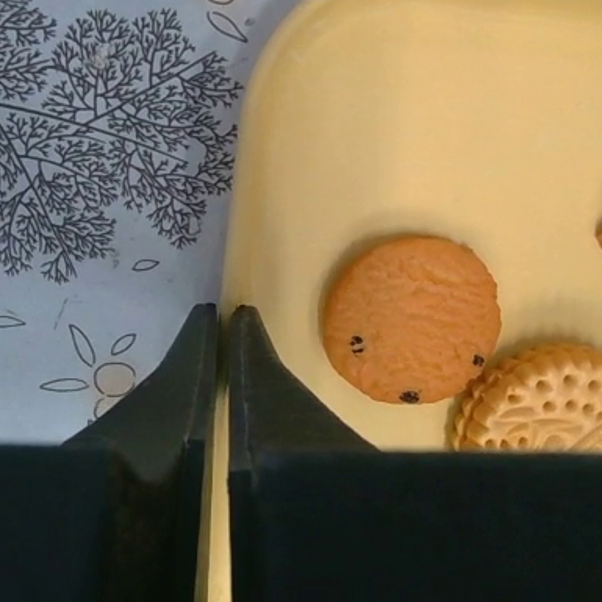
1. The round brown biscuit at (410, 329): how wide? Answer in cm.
Approximately 4.1 cm.
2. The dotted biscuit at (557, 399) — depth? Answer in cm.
Approximately 15.9 cm.
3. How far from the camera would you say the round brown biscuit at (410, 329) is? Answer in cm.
Approximately 15.1 cm.
